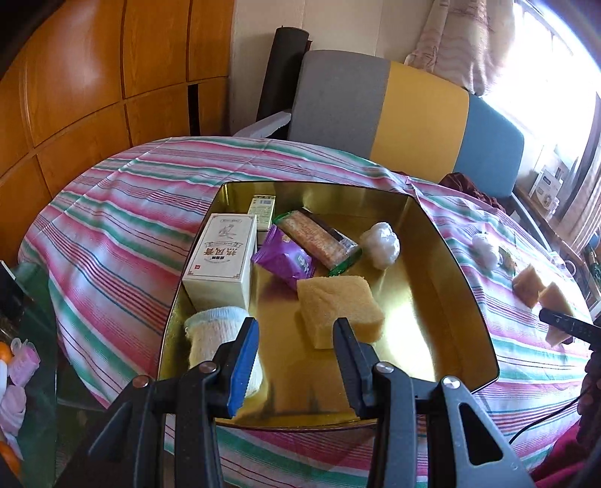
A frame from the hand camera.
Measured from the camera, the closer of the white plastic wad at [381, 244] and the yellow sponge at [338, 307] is the yellow sponge.
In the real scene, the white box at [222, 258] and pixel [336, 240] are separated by 137 millimeters, point to point.
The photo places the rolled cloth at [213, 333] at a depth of 151 millimeters.
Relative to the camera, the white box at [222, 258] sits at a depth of 190 millimeters.
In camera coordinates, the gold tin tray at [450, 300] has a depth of 221 millimeters.
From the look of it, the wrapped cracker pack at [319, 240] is 268 millimeters from the camera.
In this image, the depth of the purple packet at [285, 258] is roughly 222 millimeters.
